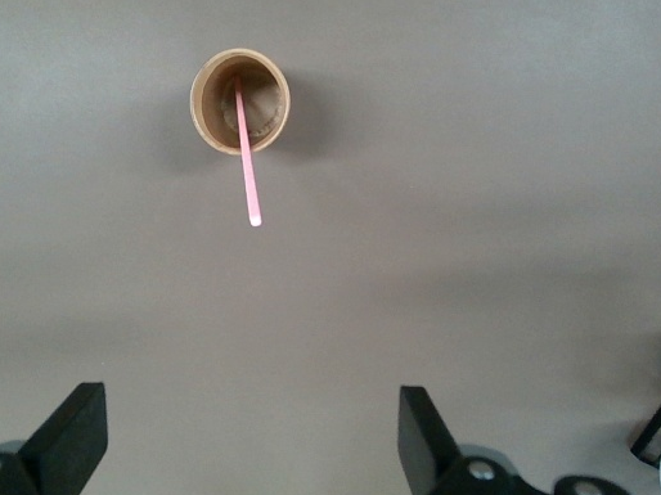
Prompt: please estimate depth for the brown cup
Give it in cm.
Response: roughly 50.8 cm

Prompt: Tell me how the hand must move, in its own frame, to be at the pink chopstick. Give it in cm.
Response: left: 1.3 cm; up: 4.3 cm; forward: 19.2 cm

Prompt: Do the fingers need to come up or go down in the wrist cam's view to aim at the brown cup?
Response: up

